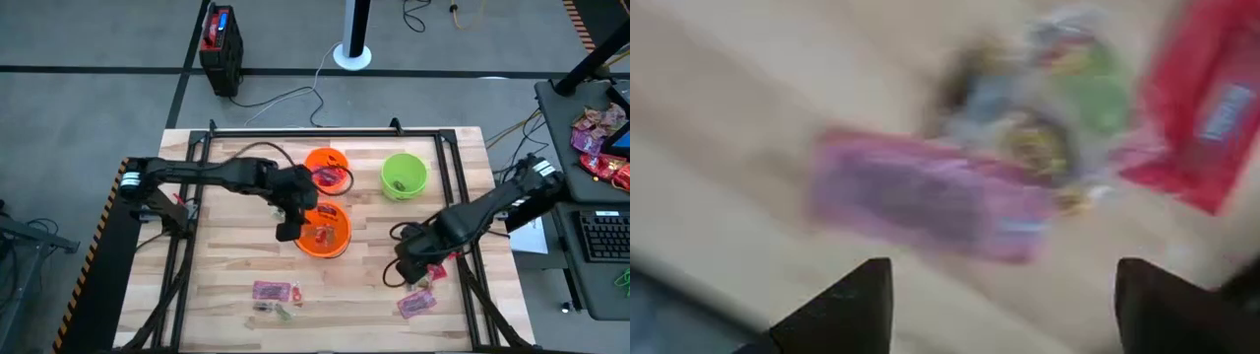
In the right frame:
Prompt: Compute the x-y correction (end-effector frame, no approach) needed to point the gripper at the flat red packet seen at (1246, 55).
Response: 9.7 centimetres to the right, then 2.9 centimetres up

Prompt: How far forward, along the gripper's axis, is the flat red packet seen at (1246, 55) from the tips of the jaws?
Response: 12.8 centimetres

